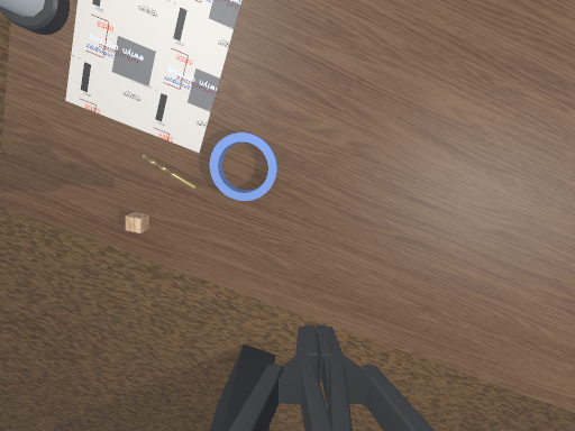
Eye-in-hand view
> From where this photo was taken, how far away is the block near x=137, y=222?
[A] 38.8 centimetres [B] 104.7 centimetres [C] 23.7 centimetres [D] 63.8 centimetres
[A] 38.8 centimetres
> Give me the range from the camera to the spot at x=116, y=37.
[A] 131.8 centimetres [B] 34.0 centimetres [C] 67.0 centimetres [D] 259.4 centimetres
[B] 34.0 centimetres
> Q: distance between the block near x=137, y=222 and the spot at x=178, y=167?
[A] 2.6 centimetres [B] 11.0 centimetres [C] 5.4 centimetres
[B] 11.0 centimetres
